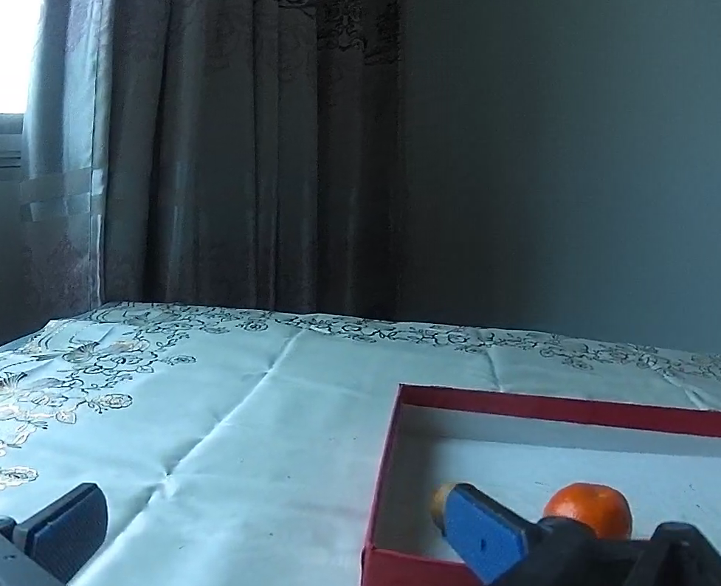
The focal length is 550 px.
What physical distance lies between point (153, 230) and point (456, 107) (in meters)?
0.839

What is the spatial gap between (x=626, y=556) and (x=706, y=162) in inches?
48.26

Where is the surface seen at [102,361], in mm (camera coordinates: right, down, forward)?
(-234, 60, 461)

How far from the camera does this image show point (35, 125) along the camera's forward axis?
27.47 inches

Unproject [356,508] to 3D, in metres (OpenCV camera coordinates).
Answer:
(0.000, 0.110, 0.267)

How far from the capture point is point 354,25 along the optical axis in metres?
1.193

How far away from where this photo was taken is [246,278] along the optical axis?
944mm

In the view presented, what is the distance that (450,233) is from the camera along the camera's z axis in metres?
1.346

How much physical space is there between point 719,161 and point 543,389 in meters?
0.906

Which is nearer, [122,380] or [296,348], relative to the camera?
[122,380]

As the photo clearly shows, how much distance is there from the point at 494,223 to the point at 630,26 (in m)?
0.601

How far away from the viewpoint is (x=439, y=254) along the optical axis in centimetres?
136.8

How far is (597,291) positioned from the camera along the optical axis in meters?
1.184

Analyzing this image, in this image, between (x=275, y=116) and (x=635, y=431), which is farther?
(x=275, y=116)

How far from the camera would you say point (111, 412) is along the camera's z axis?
0.354 meters

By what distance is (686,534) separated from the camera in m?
0.086

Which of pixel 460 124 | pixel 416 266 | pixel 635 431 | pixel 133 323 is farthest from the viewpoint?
pixel 416 266

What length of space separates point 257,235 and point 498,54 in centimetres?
76.4

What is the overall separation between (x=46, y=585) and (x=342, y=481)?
24.1 cm

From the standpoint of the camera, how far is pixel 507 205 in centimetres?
126.6

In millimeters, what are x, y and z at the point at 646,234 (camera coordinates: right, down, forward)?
(643, -145, 1113)

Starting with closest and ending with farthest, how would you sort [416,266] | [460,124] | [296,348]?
[296,348] → [460,124] → [416,266]

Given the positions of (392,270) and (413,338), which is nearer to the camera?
(413,338)
